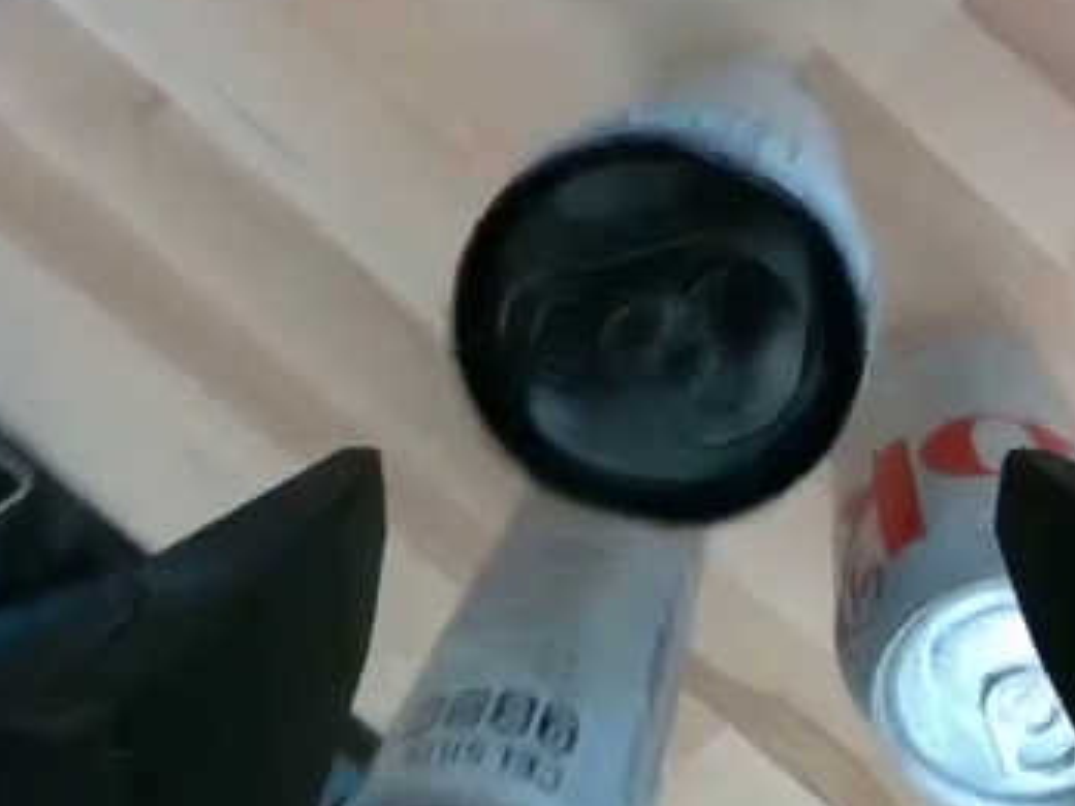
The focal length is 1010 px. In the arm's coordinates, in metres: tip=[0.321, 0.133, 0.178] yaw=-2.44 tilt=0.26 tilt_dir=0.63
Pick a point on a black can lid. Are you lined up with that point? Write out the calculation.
Black can lid: at (661, 323)
Where the gripper would land: (750, 410)
Error right in the image ≈ -0.012 m
Error up in the image ≈ 0.011 m
Image right, in the arm's axes = (cos(yaw), sin(yaw)) = (cos(-2.44), sin(-2.44)) = (-0.764, -0.645)
Image up, in the arm's axes = (-sin(yaw), cos(yaw)) = (0.645, -0.764)
Move = error right × image right + error up × image up = -0.012 × (-0.764, -0.645) + 0.011 × (0.645, -0.764) = (0.016, -0.001) m
Goal = tip + move = (0.321, 0.133) + (0.016, -0.001) = (0.337, 0.132) m
Length of the move = √(0.016² + (-0.001)²) = 0.016 m
Lined up (within 0.02 m)? 0.016 < 0.02, so yes
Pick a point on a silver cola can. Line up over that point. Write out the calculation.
Silver cola can: at (500, 804)
Where the gripper would land: (750, 410)
Error right in the image ≈ -0.038 m
Error up in the image ≈ -0.078 m
Image right, in the arm's axes = (cos(yaw), sin(yaw)) = (cos(-2.44), sin(-2.44)) = (-0.764, -0.645)
Image up, in the arm's axes = (-sin(yaw), cos(yaw)) = (0.645, -0.764)
Move = error right × image right + error up × image up = -0.038 × (-0.764, -0.645) + (-0.078) × (0.645, -0.764) = (-0.021, 0.084) m
Goal = tip + move = (0.321, 0.133) + (-0.021, 0.084) = (0.300, 0.217) m
Length of the move = √((-0.021)² + 0.084²) = 0.087 m
Lined up before the move (within 0.02 m)? 0.087 ≥ 0.02, so no
